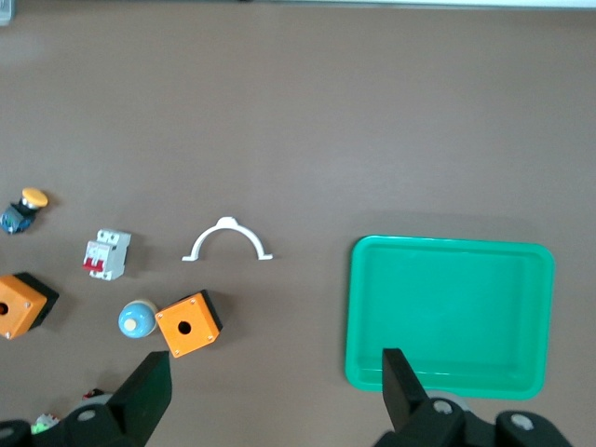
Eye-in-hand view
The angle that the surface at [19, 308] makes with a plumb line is 88°.
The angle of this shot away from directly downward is 3°.
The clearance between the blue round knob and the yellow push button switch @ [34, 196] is 22.1 centimeters.
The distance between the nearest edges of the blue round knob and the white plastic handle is 9.6 centimeters.
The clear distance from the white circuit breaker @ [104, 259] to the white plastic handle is 9.5 centimeters.
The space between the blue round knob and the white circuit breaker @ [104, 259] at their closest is 4.9 centimeters.
